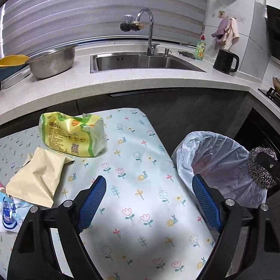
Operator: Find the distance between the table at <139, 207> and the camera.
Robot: 198 mm
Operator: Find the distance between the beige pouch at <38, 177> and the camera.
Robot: 158 mm
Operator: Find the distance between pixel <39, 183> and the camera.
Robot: 154 mm
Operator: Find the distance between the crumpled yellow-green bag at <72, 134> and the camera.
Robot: 229 mm
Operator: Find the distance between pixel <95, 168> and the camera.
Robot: 244 mm
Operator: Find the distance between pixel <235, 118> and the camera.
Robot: 829 mm
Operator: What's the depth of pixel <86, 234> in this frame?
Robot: 158 mm
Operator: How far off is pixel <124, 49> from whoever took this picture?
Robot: 763 mm
